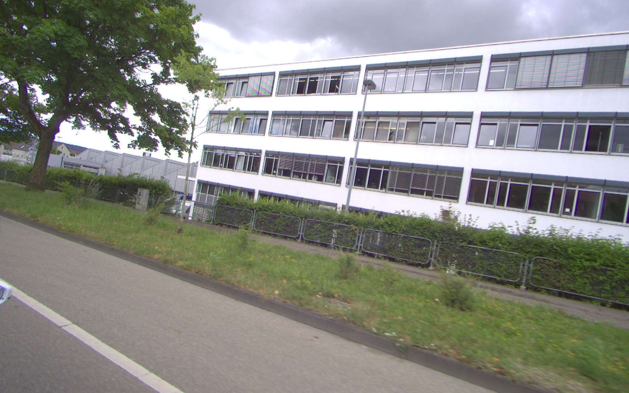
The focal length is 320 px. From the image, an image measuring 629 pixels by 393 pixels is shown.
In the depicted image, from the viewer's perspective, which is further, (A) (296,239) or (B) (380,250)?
(A) (296,239)

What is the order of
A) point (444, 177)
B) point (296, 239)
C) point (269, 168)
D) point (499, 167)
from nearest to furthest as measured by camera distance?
point (296, 239)
point (499, 167)
point (444, 177)
point (269, 168)

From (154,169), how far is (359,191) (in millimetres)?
62317

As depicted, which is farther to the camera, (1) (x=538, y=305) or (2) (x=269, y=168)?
(2) (x=269, y=168)

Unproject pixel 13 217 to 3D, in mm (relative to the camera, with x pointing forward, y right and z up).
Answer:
(9135, -8542, -341)

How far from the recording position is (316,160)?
27.8 m

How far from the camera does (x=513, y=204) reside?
24.9m

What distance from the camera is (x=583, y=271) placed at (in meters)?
8.37

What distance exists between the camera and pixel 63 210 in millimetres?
10541

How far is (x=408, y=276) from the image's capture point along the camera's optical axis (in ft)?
26.8

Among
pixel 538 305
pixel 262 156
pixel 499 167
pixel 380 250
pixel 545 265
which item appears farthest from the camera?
pixel 262 156

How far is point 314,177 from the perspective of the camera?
28.3 m

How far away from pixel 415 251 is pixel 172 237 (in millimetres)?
7390

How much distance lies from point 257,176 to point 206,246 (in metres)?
24.2

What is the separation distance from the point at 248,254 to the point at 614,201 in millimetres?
26145

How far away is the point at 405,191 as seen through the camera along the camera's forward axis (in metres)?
28.1

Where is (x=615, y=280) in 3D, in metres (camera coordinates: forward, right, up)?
(8.06, 7.47, -1.81)

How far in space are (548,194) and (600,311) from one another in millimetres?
19785

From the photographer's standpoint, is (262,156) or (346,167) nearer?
(346,167)

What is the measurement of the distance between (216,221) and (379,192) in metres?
13.6

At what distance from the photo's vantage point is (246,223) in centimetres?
1426

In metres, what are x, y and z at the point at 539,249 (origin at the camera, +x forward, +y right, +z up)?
(8.92, 6.15, -1.17)

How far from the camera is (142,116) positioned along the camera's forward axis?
17279 mm
